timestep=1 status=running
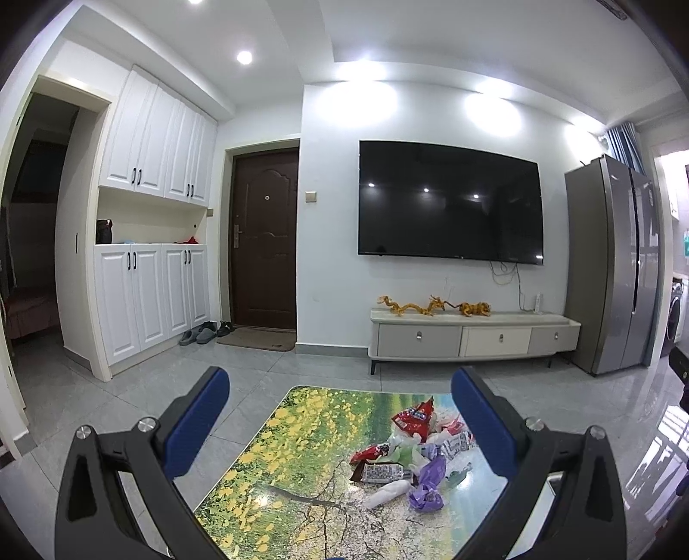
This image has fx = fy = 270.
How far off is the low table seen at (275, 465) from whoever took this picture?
0.40 metres
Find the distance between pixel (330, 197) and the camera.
1.96 metres
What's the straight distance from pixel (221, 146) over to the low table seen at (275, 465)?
3.05 metres
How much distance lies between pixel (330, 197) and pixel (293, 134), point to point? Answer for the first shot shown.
1.00 metres
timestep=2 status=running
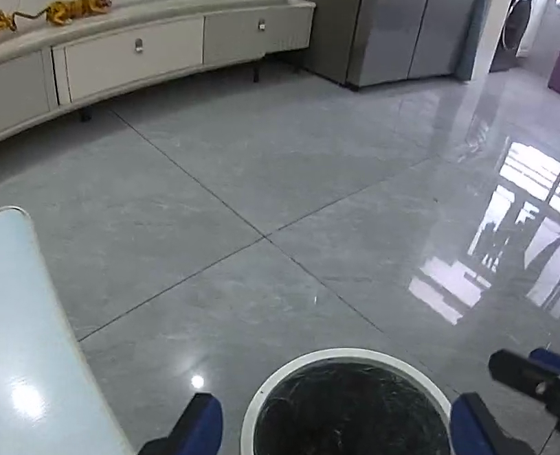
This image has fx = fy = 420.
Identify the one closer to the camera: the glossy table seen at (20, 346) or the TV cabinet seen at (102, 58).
the glossy table
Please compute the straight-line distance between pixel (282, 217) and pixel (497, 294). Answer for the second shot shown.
0.59 metres
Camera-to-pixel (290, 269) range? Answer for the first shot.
2.71 metres
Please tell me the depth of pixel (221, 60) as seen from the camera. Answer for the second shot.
1.68 metres
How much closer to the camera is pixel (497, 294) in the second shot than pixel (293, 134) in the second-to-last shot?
1.36 metres
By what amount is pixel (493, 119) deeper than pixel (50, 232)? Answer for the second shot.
0.88 metres
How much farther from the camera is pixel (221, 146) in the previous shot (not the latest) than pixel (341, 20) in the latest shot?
0.67 metres
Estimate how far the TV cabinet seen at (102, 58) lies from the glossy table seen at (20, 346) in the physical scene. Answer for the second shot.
1.37 metres
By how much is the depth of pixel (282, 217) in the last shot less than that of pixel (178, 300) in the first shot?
1.04 metres
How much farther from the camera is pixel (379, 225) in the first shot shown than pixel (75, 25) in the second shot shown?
0.62 metres
